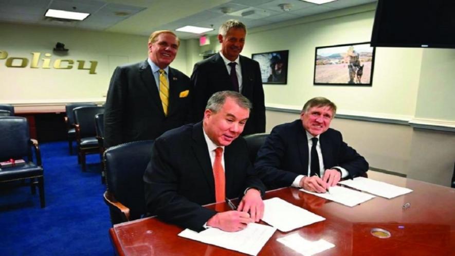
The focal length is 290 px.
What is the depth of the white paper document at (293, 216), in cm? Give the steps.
Endpoints: (263, 200), (315, 222)
Real span: about 24.9 cm
Span in the image = sqrt((315 - 263)^2 + (222 - 200)^2) = 56 px
Distance from the camera = focal length * real span / span in the image = 290 * 24.9 / 56 = 128.9 cm
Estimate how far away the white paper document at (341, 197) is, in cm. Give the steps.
Endpoints: (299, 189), (375, 196)
Real span: about 40.2 cm
Span in the image = sqrt((375 - 299)^2 + (196 - 189)^2) = 76 px
Distance from the camera = focal length * real span / span in the image = 290 * 40.2 / 76 = 153.4 cm
